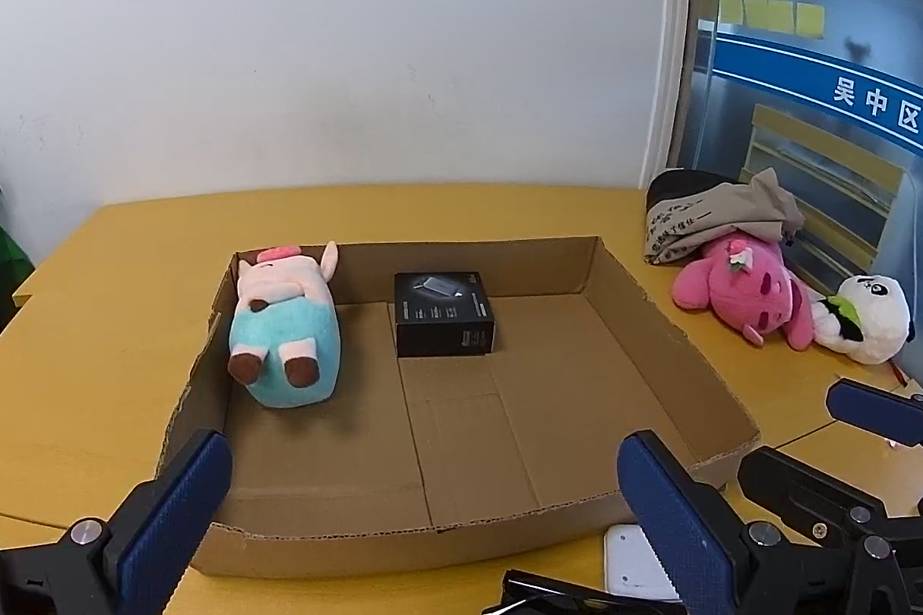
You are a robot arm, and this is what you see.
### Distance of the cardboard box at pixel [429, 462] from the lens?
That's 36.7 cm.

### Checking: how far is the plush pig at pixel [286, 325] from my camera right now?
The depth is 36.6 cm.

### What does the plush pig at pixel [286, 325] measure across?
Something like 9.2 cm.

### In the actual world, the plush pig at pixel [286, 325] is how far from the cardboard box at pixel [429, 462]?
Somewhere around 16.2 cm.

